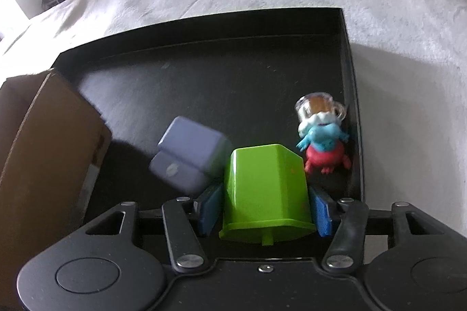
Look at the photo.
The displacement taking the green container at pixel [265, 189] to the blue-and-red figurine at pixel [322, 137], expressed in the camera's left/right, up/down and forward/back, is 1.5 inches right, 0.9 inches up and 2.1 inches forward.
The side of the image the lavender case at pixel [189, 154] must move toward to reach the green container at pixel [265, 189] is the right.
